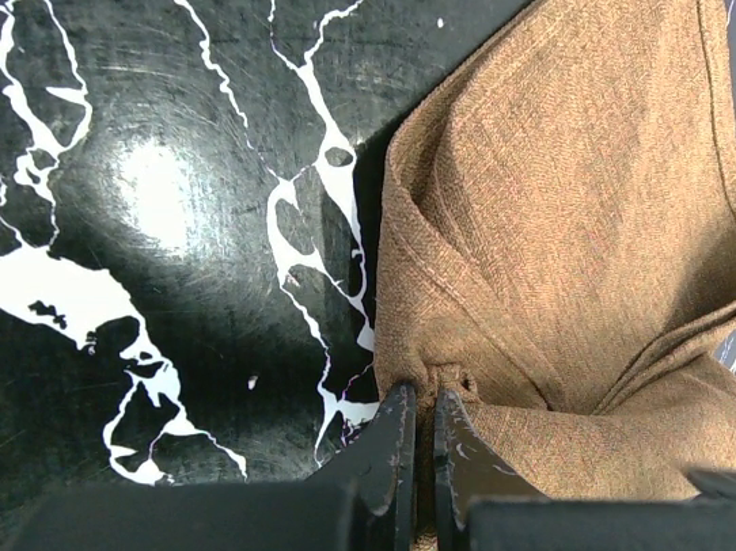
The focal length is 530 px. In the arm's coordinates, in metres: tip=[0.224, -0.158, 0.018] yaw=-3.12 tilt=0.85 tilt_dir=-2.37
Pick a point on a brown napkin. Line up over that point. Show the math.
Brown napkin: at (575, 236)
Where the gripper would land: (429, 399)
Offset right in the picture ≈ 0.073 m
Offset up in the picture ≈ 0.038 m
Picture right, in the arm's axes = (cos(yaw), sin(yaw)) = (cos(-3.12), sin(-3.12)) = (-1.000, -0.022)
Picture up, in the arm's axes = (-sin(yaw), cos(yaw)) = (0.022, -1.000)
Move = offset right * picture right + offset up * picture up = 0.073 * (-1.000, -0.022) + 0.038 * (0.022, -1.000) = (-0.072, -0.040) m
Target = tip + move = (0.224, -0.158) + (-0.072, -0.040) = (0.152, -0.198) m
Length of the move = sqrt((-0.072)^2 + (-0.040)^2) = 0.082 m
Lined up before moving (within 0.02 m)? 0.082 >= 0.02, so no
